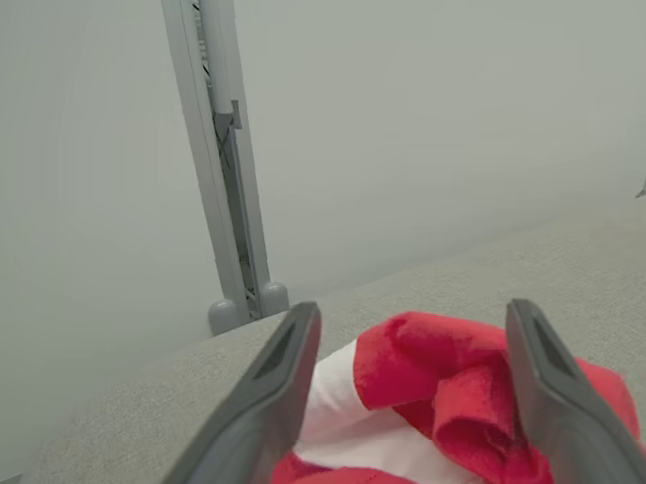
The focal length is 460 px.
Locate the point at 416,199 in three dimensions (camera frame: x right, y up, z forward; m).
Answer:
(0.133, 0.061, 0.652)

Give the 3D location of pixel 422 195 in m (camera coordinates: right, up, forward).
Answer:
(0.142, 0.067, 0.652)

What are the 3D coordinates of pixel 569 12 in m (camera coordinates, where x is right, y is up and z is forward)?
(0.359, 0.339, 0.643)

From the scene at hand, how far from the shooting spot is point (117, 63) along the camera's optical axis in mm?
447

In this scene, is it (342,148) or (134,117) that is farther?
(342,148)

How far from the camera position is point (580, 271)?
364mm

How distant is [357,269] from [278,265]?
116mm

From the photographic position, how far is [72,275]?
0.50 meters

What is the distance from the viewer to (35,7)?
0.41 m

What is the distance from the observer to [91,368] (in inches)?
21.33

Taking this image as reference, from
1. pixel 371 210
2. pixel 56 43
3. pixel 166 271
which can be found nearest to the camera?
pixel 56 43

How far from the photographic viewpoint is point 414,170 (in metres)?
0.63

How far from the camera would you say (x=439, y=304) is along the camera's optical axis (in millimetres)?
349

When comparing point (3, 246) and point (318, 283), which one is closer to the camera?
point (3, 246)

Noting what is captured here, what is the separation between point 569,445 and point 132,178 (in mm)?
485

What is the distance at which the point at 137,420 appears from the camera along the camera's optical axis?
0.31 metres

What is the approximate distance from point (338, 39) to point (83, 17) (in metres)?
0.23

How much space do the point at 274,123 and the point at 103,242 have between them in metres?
0.21

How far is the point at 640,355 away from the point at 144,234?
46.6 centimetres

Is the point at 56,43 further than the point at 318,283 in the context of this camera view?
No

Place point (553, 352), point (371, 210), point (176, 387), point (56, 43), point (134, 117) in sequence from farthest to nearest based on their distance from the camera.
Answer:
1. point (371, 210)
2. point (134, 117)
3. point (56, 43)
4. point (176, 387)
5. point (553, 352)

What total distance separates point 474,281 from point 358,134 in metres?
0.28

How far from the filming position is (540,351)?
0.08 meters
